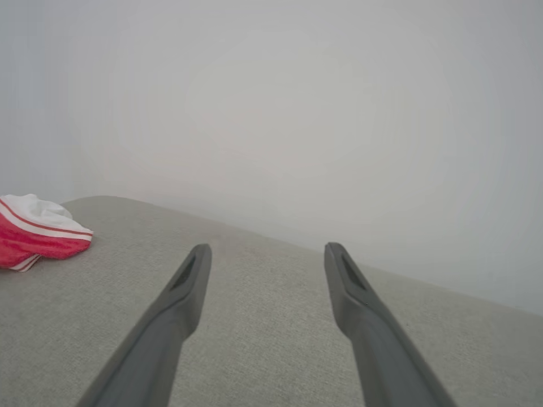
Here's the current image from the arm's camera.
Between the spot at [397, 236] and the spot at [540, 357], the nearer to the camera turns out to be the spot at [540, 357].
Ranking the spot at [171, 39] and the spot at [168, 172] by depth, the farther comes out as the spot at [168, 172].
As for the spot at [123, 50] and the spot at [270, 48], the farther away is the spot at [123, 50].
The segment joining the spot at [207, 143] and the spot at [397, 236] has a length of 0.451 m.
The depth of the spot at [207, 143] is 0.635 m.
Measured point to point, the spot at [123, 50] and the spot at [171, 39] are 0.140 m apart.
